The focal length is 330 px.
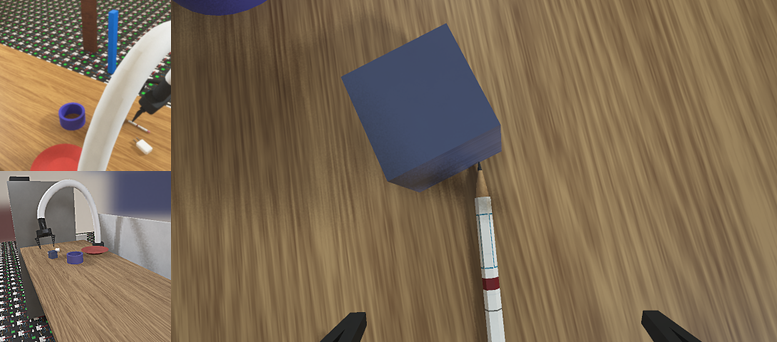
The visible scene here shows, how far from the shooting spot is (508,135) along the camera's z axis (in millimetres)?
151

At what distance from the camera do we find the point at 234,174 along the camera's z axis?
16.1 centimetres

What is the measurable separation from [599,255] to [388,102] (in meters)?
0.105

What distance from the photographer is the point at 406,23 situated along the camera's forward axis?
16.5 centimetres

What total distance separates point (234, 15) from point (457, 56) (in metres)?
0.142

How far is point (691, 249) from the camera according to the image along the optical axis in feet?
0.449

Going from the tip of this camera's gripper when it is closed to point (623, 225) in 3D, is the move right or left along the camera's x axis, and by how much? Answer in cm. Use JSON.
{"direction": "right", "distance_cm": 5.5}

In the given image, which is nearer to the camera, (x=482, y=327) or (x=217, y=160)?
(x=482, y=327)

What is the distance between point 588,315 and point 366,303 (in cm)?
9.6

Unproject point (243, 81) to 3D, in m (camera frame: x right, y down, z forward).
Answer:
(-0.118, -0.046, 0.168)

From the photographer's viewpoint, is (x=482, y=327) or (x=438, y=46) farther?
(x=482, y=327)

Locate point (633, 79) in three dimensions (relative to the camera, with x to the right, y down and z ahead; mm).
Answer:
(72, -42, 150)

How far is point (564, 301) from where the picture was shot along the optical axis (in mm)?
138

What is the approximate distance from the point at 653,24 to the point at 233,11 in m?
0.211

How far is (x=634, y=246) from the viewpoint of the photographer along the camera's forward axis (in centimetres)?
13.9

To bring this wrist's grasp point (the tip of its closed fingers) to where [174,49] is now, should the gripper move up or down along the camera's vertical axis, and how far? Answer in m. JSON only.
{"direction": "up", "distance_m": 0.107}

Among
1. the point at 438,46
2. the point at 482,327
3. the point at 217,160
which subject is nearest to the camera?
the point at 438,46

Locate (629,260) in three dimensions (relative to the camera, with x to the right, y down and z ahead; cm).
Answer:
(6.5, 3.8, 13.8)

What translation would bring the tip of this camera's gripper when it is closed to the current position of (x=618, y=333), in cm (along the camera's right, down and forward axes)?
(5.0, 2.4, 3.9)

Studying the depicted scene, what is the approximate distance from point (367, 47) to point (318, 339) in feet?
0.454

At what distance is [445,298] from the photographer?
14.3cm

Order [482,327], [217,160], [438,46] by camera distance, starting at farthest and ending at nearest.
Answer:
[217,160]
[482,327]
[438,46]

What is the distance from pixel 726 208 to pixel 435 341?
135mm

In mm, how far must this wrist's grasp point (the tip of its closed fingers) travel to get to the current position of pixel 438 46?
91

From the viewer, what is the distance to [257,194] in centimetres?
15.8

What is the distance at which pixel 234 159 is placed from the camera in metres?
0.162
